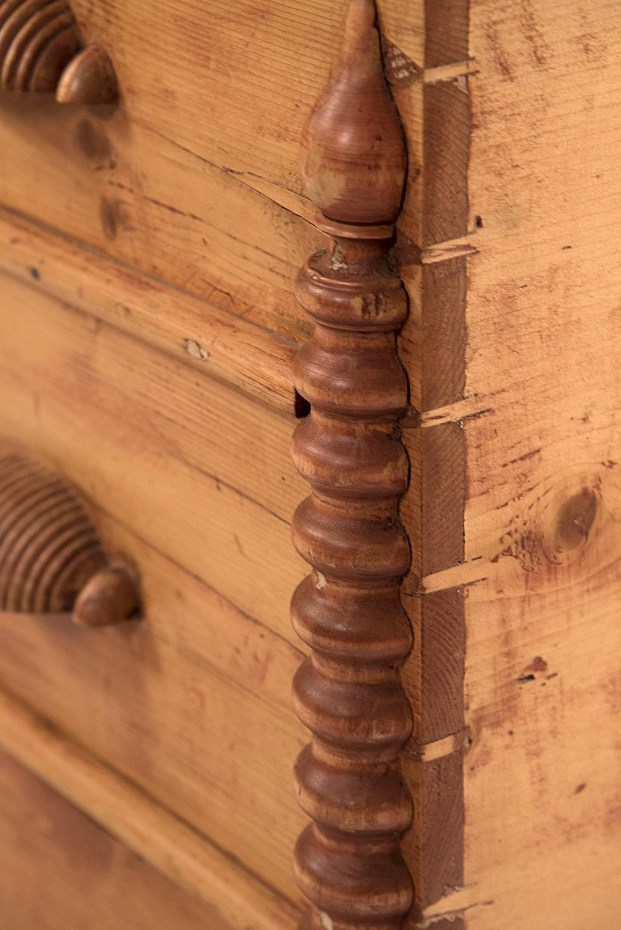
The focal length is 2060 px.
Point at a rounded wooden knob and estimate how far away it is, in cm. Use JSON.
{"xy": [107, 598], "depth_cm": 68.7}
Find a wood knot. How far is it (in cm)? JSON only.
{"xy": [575, 521], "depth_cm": 58.7}
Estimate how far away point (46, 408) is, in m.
0.722
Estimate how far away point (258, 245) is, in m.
0.583
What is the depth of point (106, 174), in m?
0.641
